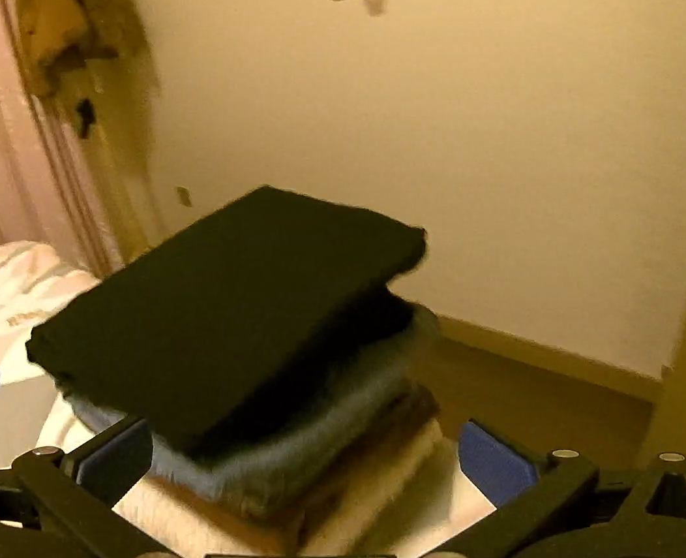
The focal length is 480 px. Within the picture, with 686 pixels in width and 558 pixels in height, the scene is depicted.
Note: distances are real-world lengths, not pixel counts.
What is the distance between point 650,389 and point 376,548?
3.602 feet

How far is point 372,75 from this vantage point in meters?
1.22

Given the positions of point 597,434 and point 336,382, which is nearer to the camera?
point 336,382

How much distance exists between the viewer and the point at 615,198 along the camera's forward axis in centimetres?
98.9

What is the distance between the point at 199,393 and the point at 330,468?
106 mm

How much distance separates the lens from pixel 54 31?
1.29 meters

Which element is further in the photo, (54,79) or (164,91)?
(164,91)

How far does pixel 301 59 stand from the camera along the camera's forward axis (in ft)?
4.35

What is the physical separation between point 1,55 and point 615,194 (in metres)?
2.06

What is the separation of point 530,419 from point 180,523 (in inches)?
41.46

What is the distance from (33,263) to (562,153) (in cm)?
123.0

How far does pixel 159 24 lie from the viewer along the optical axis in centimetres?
158.5

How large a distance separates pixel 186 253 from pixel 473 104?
36.80 inches

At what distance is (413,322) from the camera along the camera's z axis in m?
0.36

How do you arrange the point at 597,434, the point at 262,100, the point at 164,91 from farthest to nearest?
the point at 164,91, the point at 262,100, the point at 597,434

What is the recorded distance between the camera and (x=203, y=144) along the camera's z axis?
178.5 centimetres

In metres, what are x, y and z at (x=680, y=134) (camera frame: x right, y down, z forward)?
(0.720, -0.312, 0.823)

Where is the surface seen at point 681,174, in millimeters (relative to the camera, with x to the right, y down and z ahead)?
(740, -235, 860)

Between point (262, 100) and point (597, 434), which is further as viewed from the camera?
point (262, 100)

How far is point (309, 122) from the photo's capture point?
143.1 cm

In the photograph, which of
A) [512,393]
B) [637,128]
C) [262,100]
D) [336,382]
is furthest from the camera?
[262,100]

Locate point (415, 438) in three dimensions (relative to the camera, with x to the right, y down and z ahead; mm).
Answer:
(63, 133, 392)

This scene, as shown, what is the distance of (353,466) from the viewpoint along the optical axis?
30.5 centimetres
